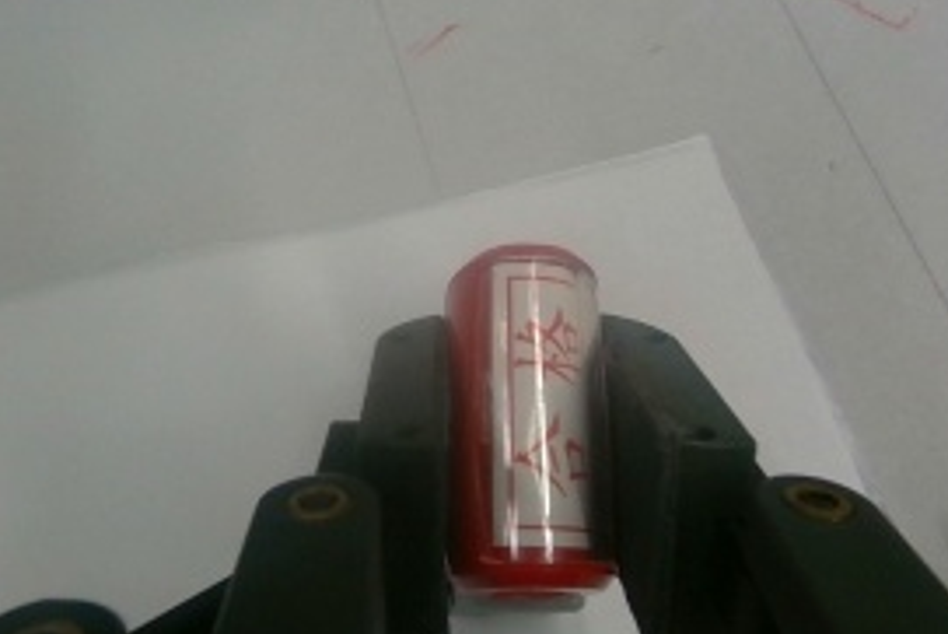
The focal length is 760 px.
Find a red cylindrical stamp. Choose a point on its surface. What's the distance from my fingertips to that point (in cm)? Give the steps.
Where the fingertips would meet: at (513, 383), depth ≈ 11.2 cm
Red cylindrical stamp: at (519, 299), depth ≈ 9.4 cm
Forward = object depth − fingertip depth = 9.4 − 11.2 = -1.8 cm
Right of the fingertips ≈ -0.1 cm
Down from the fingertips ≈ -1.1 cm
Distance = √(forward² + right² + down²) = √((-1.8)² + (-0.1)² + (-1.1)²) = 2.1 cm
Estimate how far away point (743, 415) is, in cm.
13.9
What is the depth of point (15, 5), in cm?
17.2
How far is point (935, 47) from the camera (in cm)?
17.4
